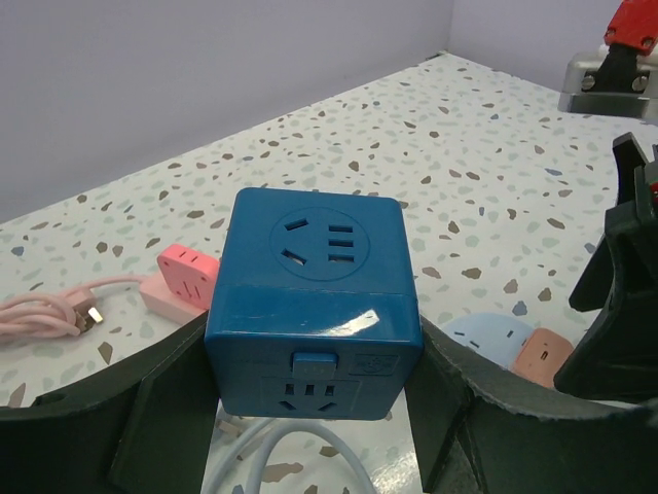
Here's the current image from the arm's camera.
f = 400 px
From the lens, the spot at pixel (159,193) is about 53.3 centimetres away.
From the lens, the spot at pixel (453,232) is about 44.8 centimetres away.
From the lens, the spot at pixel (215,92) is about 60.8 centimetres away.
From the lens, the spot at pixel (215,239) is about 46.4 centimetres away.
